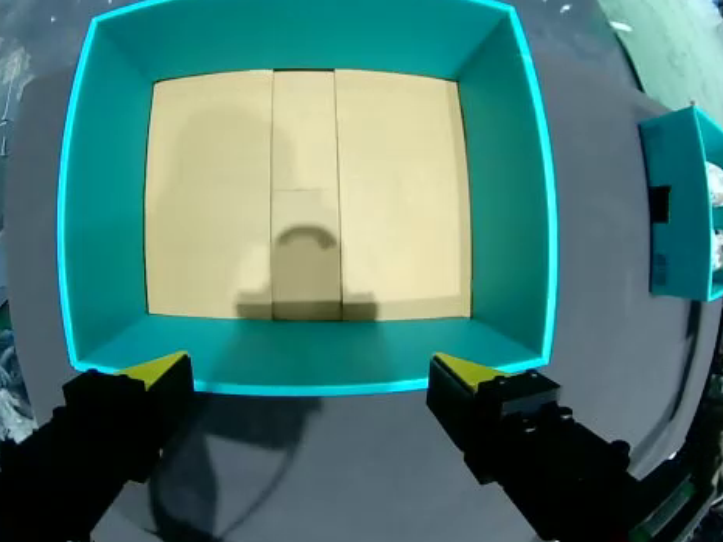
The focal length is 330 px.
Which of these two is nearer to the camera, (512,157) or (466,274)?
(512,157)

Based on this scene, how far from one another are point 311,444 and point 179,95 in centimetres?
42.8

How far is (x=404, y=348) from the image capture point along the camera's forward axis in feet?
0.854

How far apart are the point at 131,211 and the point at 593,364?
2.103ft

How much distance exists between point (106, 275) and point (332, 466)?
331 millimetres

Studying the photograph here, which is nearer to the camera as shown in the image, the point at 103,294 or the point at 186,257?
the point at 103,294

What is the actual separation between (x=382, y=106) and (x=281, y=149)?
116 mm

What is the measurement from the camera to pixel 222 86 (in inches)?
11.31

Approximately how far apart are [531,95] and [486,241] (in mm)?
150

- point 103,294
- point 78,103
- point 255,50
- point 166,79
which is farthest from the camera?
point 166,79

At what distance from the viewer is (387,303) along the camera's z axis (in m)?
0.336

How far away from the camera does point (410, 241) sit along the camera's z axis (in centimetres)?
33.4

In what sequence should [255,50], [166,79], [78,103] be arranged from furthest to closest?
[166,79] > [255,50] > [78,103]

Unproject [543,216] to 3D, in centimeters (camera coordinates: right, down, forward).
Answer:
(13.9, -3.7, 21.9)

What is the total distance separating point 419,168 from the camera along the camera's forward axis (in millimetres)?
328

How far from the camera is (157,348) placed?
0.222m

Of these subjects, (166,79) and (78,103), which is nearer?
(78,103)

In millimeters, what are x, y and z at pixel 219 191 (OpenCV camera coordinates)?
(-142, -78, 301)

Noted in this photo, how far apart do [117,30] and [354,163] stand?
27.1 cm

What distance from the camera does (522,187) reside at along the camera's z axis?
0.243 meters

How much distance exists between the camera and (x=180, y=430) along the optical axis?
32.6cm

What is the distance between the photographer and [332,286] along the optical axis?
1.072 feet

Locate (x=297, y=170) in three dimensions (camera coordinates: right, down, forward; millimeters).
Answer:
(-63, -100, 310)
